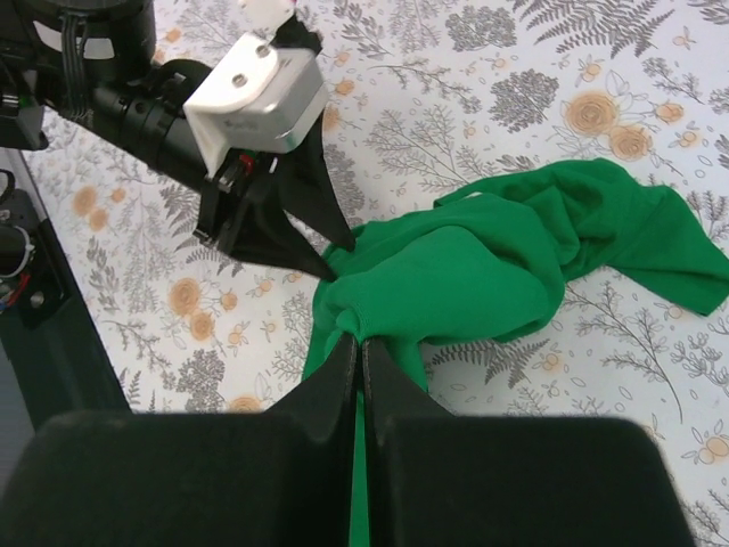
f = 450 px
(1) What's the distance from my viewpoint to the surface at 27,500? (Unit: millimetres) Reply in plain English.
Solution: The surface at 27,500 sits 30 mm from the camera.
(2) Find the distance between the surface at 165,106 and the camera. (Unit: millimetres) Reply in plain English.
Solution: Looking through the camera, the surface at 165,106 is about 244 mm away.
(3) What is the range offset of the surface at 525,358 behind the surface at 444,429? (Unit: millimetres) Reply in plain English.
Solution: Relative to the surface at 444,429, the surface at 525,358 is further back by 319 mm.
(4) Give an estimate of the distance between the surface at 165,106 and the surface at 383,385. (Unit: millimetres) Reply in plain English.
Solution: From the surface at 165,106 to the surface at 383,385 it is 222 mm.
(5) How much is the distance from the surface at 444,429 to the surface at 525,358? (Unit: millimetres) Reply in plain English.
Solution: The 3D distance between the surface at 444,429 and the surface at 525,358 comes to 345 mm.
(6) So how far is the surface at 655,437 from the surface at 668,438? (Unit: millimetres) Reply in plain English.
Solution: distance from the surface at 655,437 to the surface at 668,438 is roughly 8 mm
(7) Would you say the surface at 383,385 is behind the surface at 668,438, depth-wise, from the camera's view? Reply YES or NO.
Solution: NO
